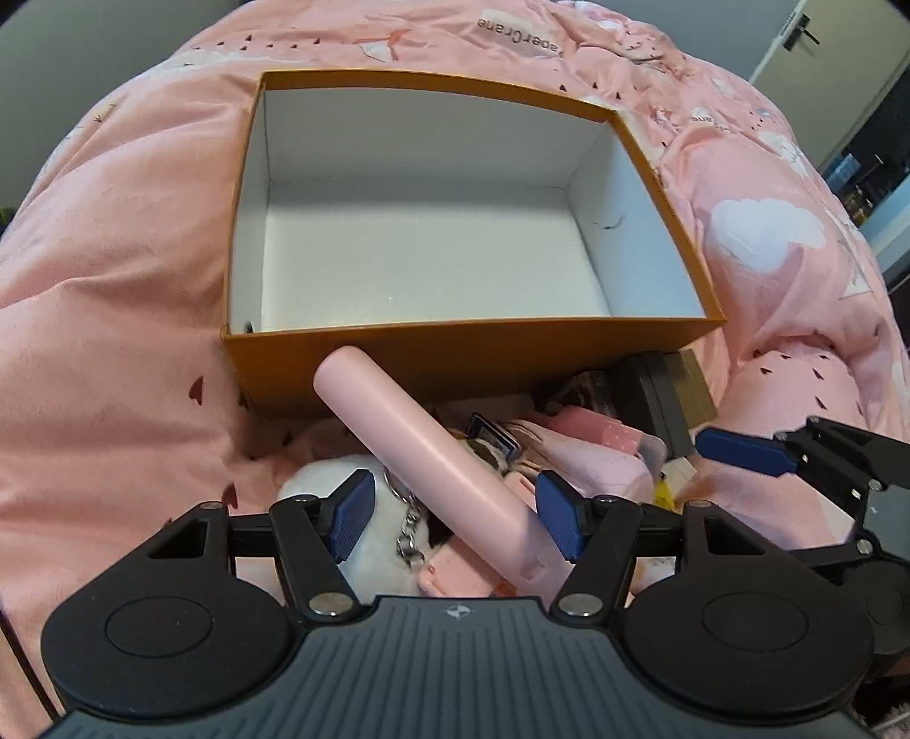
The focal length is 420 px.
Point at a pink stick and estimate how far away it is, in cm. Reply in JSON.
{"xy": [420, 449], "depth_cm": 15.4}
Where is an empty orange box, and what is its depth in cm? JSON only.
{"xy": [455, 353], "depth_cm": 20.7}
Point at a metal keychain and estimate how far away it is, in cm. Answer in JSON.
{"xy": [406, 529], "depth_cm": 15.7}
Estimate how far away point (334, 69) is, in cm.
22.7
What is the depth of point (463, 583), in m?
0.152
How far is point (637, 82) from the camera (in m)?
0.588
